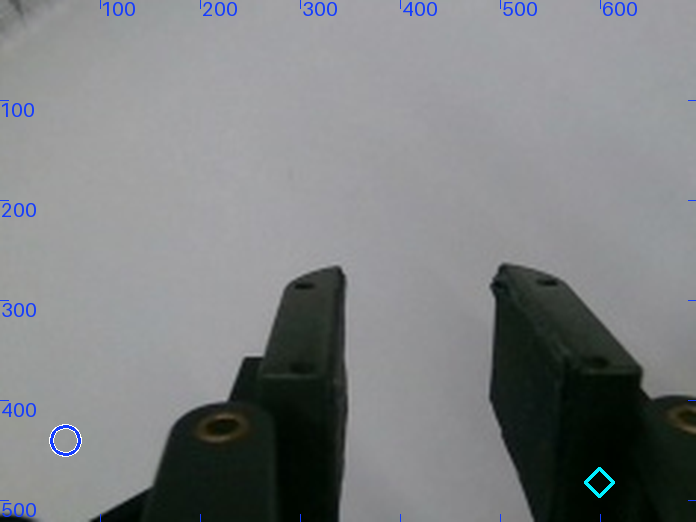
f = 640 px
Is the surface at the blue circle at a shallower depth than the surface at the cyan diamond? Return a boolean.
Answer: False
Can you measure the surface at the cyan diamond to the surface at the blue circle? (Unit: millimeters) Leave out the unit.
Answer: 172
